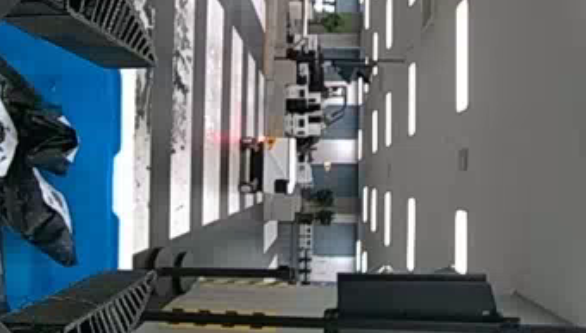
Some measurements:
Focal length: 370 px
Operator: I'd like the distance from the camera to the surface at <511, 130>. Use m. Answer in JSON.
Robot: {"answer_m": 3.24}
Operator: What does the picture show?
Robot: A sideways view of a large indoor space with rows of ceiling lights, a white wheeled machine on the floor, and black and white plastic-looking items on a blue surface between two dark ridged gripper fingers.
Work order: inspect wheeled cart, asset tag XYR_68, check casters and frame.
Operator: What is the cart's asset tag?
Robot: The cart's asset tag is XYR_68.
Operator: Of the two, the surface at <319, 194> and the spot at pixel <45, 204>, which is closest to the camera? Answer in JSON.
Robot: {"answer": "spot at pixel <45, 204>"}
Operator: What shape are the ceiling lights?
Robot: Long, thin rectangles
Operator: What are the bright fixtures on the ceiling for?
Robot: Lighting the room
